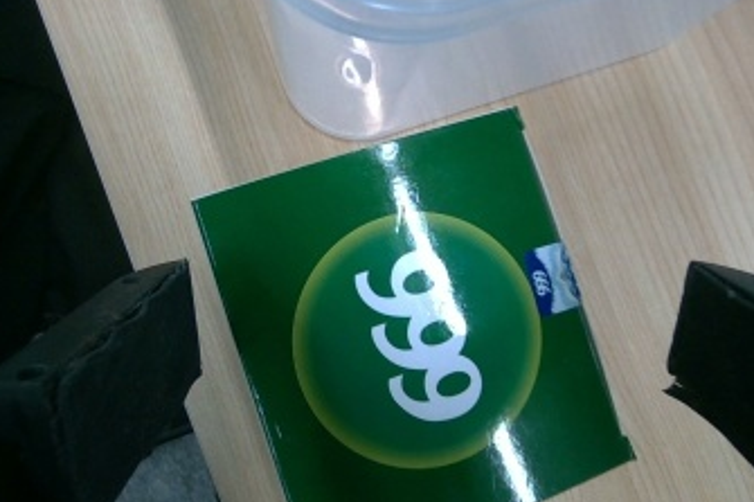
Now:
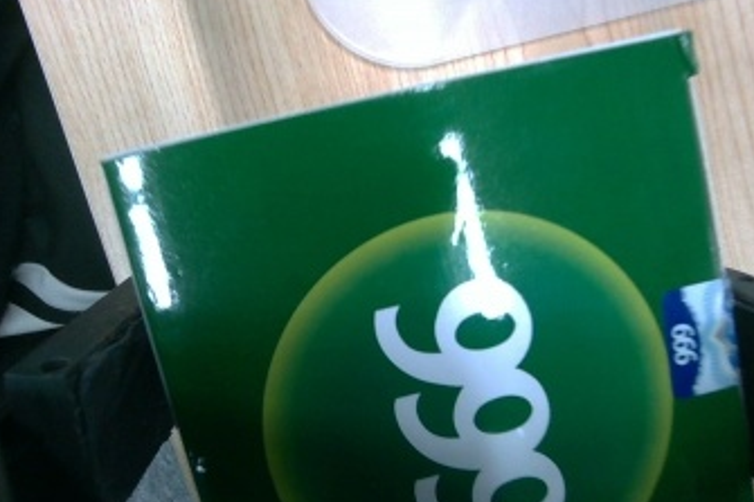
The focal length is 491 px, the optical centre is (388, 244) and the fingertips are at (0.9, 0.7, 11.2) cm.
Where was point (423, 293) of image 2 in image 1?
[382, 262]
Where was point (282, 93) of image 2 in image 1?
[274, 164]
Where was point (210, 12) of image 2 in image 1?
[218, 111]
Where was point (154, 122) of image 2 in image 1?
[178, 193]
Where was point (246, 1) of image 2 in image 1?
[244, 102]
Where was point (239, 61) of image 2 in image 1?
[241, 144]
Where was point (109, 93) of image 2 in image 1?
[144, 174]
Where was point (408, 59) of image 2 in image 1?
[364, 133]
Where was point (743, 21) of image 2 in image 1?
[599, 91]
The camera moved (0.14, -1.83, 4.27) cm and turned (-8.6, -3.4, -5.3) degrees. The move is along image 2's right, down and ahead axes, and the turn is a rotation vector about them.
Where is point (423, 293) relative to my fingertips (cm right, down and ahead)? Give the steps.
In image 1: (382, 262)
Lens distortion: small
With the camera's turn undone = (382, 262) rotated by (8.6, 3.4, 5.3) degrees = (413, 189)
Shift in y = 189 − 293 = -104 px
Pixels from centre = 189 − 244 = -55 px
Depth = (focal length × move down − pixels from centre × move ahead) / shift = (491 × (-1.83) − (-55) × 4.27) / (-104) = (-898.53 − (-234.85)) / (-104) = -663.68 / (-104) = 6.4 cm
Right of the camera = (x − centre x) × depth / focal length = (423 − 388) × 6.4 / 491 = 0.5 cm
Down from the camera = (y − centre y) × depth / focal length = (293 − 244) × 6.4 / 491 = 0.6 cm
From the fingertips = (right, down, depth) − fingertips = (0.5, 0.6, 6.4) − (0.9, 0.7, 11.2) = (-0.4, -0.1, -4.8) cm
Would the fingertips close on that exact spot? maybe
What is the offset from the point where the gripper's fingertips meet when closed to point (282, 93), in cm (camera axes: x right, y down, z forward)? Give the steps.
In image 1: (274, 164)
Lens distortion: small
With the camera's turn undone = (274, 164) rotated by (8.6, 3.4, 5.3) degrees = (312, 78)
Shift in x = 312 − 282 = 30 px
Pixels from centre = 312 − 388 = -76 px
Depth = (focal length × move right − pixels from centre × move ahead) / shift = (491 × 0.14 − (-76) × 4.27) / 30 = (68.74 − (-324.52)) / 30 = 393.26 / 30 = 13.1 cm
Right of the camera = (x − centre x) × depth / focal length = (282 − 388) × 13.1 / 491 = -2.8 cm
Down from the camera = (y − centre y) × depth / focal length = (93 − 244) × 13.1 / 491 = -4.0 cm
From the fingertips = (right, down, depth) − fingertips = (-2.8, -4.0, 13.1) − (0.9, 0.7, 11.2) = (-3.7, -4.7, 1.9) cm
Would the fingertips close on that exact spot? no
